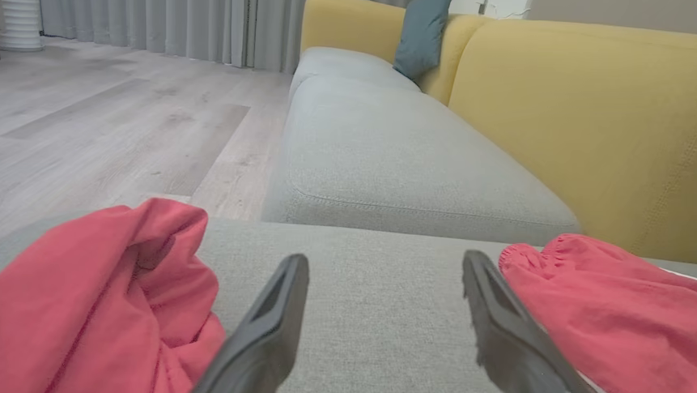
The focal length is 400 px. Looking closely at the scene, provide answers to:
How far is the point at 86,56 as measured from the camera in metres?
2.908

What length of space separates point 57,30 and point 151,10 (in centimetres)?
76.7

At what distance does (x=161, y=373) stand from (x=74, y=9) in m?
4.038

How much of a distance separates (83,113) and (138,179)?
0.746 meters

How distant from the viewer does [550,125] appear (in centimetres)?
89.1

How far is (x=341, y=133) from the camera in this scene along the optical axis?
0.820 m

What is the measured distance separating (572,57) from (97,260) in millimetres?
979

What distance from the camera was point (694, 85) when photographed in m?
0.562

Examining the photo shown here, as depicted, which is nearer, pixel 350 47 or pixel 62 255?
pixel 62 255

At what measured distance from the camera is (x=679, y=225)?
1.944ft

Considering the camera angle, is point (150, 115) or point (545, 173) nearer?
point (545, 173)

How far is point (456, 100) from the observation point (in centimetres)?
151.4

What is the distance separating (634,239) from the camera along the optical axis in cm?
62.9

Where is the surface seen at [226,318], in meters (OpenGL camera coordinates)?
(-0.085, -0.086, -0.278)

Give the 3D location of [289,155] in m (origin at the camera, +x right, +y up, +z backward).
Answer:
(-0.104, 0.072, -0.734)

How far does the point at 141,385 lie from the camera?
17.9 cm

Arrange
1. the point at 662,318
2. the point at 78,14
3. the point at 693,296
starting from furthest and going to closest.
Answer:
the point at 78,14
the point at 693,296
the point at 662,318

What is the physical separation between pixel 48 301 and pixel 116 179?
1247 millimetres

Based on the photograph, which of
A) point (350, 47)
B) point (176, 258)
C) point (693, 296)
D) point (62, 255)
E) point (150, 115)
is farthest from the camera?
point (350, 47)

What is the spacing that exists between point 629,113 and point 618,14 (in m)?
0.710

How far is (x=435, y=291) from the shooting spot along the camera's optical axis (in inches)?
13.35

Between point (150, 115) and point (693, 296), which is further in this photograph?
point (150, 115)

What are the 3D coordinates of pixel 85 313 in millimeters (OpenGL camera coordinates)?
(-119, -53, -183)
